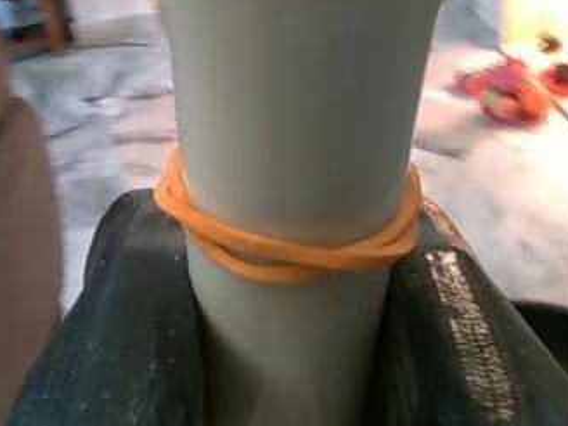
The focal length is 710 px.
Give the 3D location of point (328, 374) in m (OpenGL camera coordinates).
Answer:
(0.004, -0.016, -0.073)

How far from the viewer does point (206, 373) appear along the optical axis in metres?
0.075

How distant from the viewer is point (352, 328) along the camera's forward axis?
69 mm

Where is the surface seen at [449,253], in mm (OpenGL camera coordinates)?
(19, -5, -84)

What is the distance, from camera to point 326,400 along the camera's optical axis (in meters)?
0.075

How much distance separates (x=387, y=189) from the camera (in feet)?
0.210

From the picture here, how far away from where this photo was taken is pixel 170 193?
0.221 ft

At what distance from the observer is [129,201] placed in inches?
3.84

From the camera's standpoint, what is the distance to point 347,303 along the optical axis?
0.066 metres

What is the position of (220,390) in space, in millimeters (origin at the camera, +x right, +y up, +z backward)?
(-7, -19, -76)

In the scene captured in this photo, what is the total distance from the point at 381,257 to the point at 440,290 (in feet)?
0.047

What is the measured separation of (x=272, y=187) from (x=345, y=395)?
0.027 metres

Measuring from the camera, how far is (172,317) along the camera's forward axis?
0.216 ft

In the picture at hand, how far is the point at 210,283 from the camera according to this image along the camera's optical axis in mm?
66
